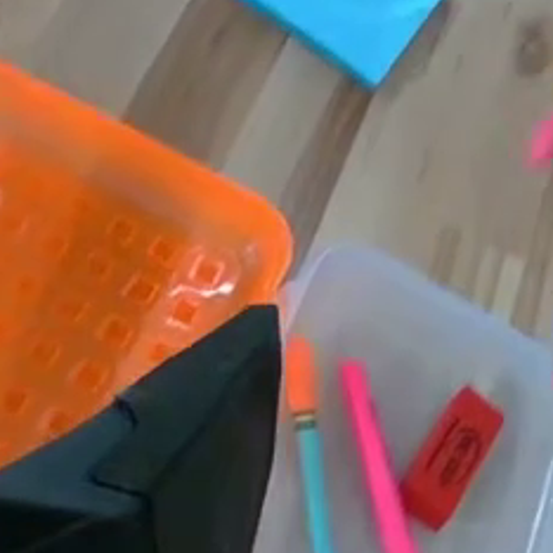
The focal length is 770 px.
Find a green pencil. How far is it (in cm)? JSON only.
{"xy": [310, 469], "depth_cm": 26.7}
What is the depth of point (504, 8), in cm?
38.7
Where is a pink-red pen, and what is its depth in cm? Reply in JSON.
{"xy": [386, 492], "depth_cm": 26.8}
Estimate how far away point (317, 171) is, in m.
0.32
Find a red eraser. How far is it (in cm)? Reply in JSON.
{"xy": [450, 454], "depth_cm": 27.9}
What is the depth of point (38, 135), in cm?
27.7
